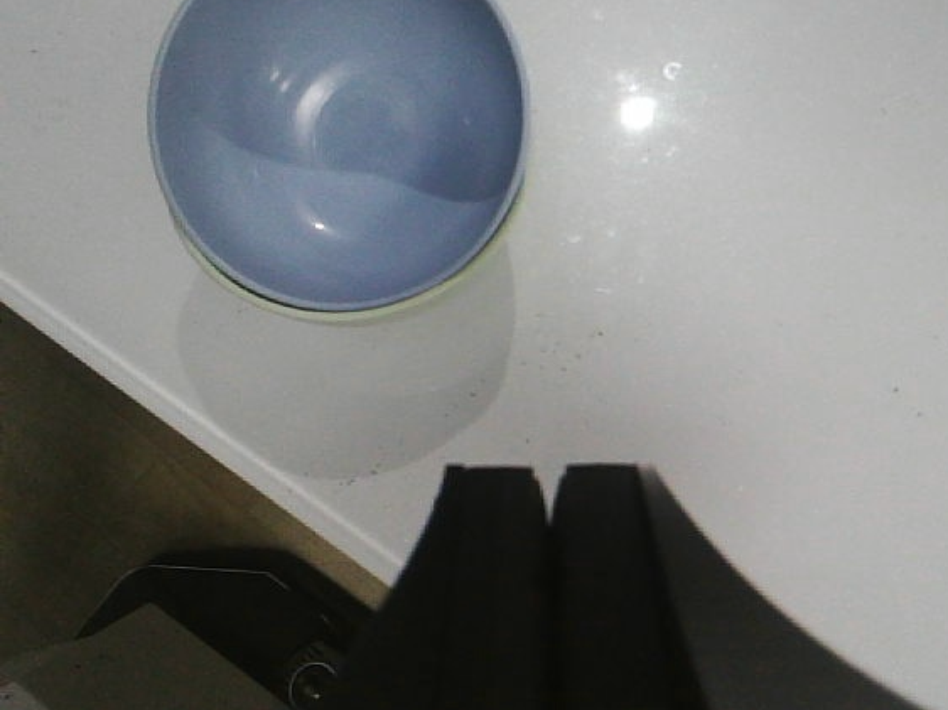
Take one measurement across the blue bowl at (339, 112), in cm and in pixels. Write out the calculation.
True size ~ 13.2 cm
Opposite edges: (149, 118), (523, 118)
Size in the image = 523 - 149 = 374 px
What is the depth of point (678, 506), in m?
0.102
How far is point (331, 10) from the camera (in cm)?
32.4
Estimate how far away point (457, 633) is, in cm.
8.1
